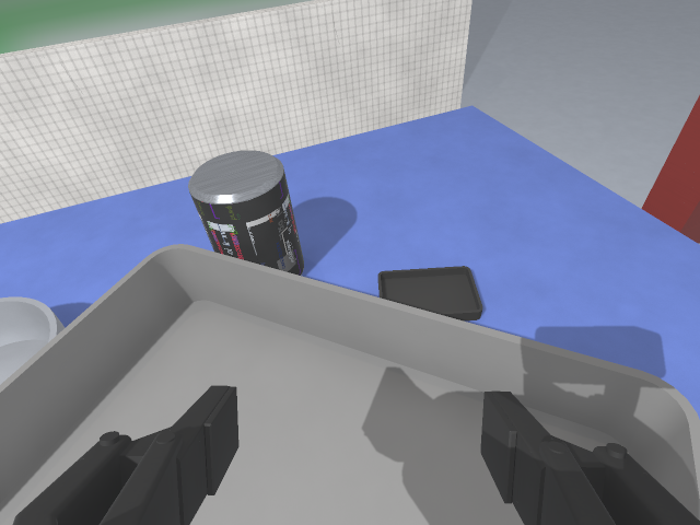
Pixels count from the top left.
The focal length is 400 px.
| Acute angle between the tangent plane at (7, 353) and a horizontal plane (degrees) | 0 |
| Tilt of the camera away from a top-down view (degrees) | 47 |
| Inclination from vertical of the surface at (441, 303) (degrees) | 90 |
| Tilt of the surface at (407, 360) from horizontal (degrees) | 89 |
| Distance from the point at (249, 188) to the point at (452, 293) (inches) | 7.3 |
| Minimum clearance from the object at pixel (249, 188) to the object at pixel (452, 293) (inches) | 2.8 |
